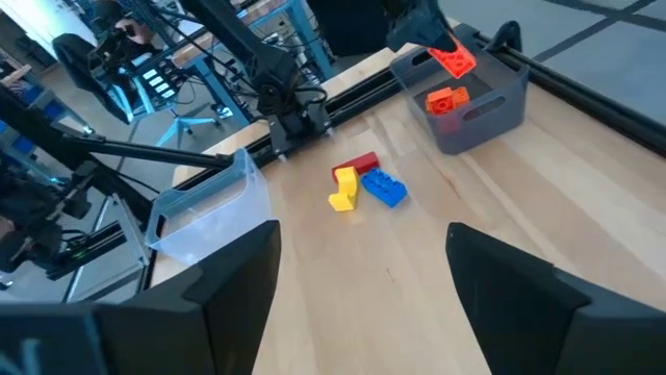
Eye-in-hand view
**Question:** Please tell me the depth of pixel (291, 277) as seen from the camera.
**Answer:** About 0.456 meters.

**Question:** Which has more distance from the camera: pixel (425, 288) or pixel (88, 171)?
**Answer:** Pixel (88, 171).

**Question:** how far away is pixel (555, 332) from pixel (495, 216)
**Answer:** About 0.358 meters.

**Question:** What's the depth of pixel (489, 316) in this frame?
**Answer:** About 0.082 meters.

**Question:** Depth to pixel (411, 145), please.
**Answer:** About 0.524 meters.

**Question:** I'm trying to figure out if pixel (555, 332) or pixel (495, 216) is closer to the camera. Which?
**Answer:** Pixel (555, 332).

